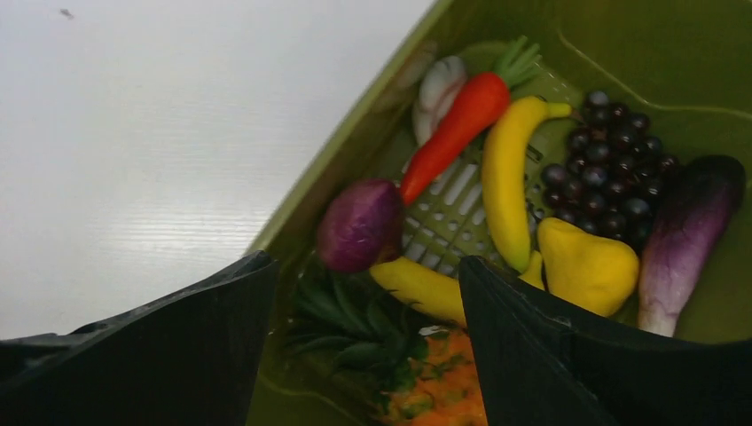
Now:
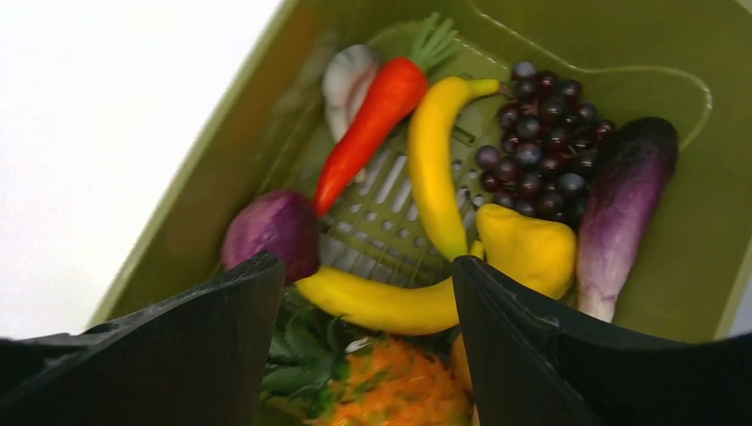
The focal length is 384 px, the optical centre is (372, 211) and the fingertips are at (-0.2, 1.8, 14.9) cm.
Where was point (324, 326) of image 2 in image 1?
[397, 310]
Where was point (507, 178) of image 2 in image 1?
[572, 196]
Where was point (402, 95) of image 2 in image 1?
[489, 107]
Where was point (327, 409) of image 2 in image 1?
[406, 384]
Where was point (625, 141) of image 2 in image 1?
[698, 173]
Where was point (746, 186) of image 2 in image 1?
out of view
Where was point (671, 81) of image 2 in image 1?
[741, 124]
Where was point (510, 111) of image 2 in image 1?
[581, 135]
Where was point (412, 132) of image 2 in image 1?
[490, 143]
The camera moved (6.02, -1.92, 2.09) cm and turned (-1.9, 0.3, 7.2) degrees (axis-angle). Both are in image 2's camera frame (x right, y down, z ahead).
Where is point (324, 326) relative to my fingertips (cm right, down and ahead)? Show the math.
Same point in image 1: (397, 310)
Lens distortion: small
Without the rotation = (397, 310) rotated by (1.9, -0.3, -7.2) degrees = (406, 293)
Shift in x = 406 - 324 = 82 px
Pixels from centre = 406 - 372 = 34 px
Depth = (focal length * move right - pixels from centre * move ahead) / shift = (384 * 6.02 - 34 * 2.09) / 82 = (2311.68 - 71.06) / 82 = 2240.62 / 82 = 27.3 cm
Right of the camera = (x - centre x) * depth / focal length = (324 - 372) * 27.3 / 384 = -3.4 cm
Down from the camera = (y - centre y) * depth / focal length = (326 - 211) * 27.3 / 384 = 8.2 cm
From the fingertips = (right, down, depth) - fingertips = (-3.4, 8.2, 27.3) - (-0.2, 1.8, 14.9) = (-3.2, 6.4, 12.4) cm
Would the fingertips close on that exact spot? no
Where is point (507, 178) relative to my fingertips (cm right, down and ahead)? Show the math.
Same point in image 1: (572, 196)
Lens distortion: small
Without the rotation = (572, 196) rotated by (1.9, -0.3, -7.2) degrees = (566, 158)
Shift in x = 566 - 507 = 59 px
Pixels from centre = 566 - 372 = 194 px
Depth = (focal length * move right - pixels from centre * move ahead) / shift = (384 * 6.02 - 194 * 2.09) / 59 = (2311.68 - 405.46) / 59 = 1906.22 / 59 = 32.3 cm
Right of the camera = (x - centre x) * depth / focal length = (507 - 372) * 32.3 / 384 = 11.4 cm
Down from the camera = (y - centre y) * depth / focal length = (178 - 211) * 32.3 / 384 = -2.8 cm
From the fingertips = (right, down, depth) - fingertips = (11.4, -2.8, 32.3) - (-0.2, 1.8, 14.9) = (11.6, -4.6, 17.4) cm
Would the fingertips close on that exact spot? no
